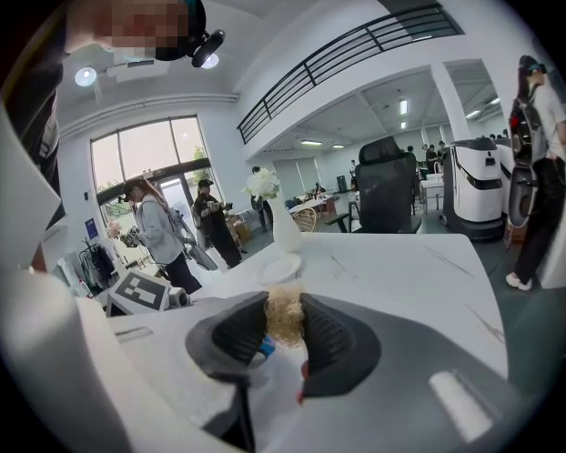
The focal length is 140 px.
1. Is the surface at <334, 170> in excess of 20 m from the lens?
Nope.
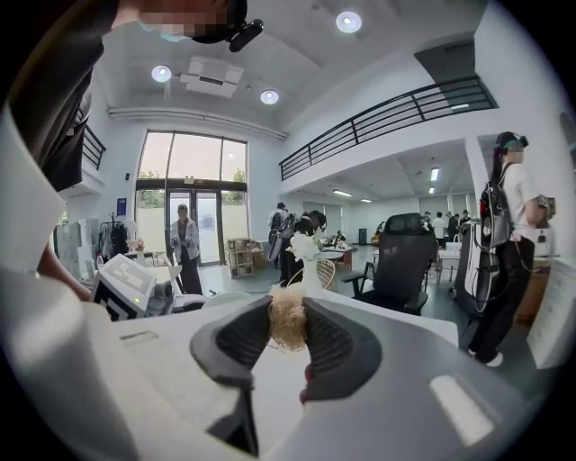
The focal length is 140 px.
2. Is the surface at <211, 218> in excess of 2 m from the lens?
Yep.
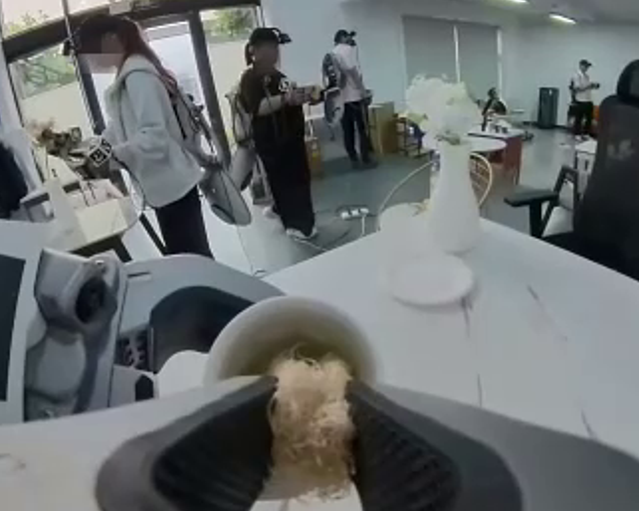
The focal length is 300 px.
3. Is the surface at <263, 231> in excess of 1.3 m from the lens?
Yep.
